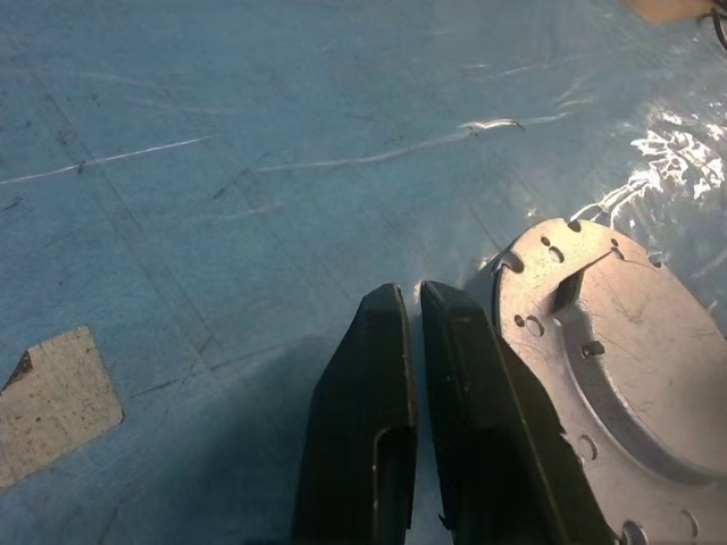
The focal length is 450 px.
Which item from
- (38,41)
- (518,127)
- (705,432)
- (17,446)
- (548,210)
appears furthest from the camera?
(518,127)

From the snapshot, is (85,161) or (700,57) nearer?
(85,161)

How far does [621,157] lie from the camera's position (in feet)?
0.859

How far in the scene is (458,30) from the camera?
0.266 m

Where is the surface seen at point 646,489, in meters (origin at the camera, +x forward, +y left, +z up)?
(0.102, -0.065, -0.049)

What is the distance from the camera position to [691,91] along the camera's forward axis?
0.387 m

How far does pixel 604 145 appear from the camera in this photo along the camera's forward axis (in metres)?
0.260

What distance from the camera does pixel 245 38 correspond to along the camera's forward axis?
18.1 cm

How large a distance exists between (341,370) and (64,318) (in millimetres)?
71

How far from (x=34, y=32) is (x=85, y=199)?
0.068 m

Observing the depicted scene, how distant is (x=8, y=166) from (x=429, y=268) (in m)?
0.123

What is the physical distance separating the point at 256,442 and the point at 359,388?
0.049 meters

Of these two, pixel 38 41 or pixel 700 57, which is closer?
pixel 38 41

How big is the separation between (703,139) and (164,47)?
14.63 inches

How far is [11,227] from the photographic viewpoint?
0.106m

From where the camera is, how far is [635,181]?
253mm

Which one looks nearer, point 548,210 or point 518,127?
point 548,210

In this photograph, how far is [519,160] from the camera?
0.705ft

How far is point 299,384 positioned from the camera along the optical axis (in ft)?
0.374

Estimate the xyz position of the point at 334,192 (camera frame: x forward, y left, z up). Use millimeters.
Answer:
(155, 10, 29)

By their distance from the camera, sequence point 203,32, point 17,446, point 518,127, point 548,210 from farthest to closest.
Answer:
point 518,127 > point 548,210 > point 203,32 > point 17,446

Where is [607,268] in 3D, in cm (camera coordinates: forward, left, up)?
(12.9, -7.0, 0.2)
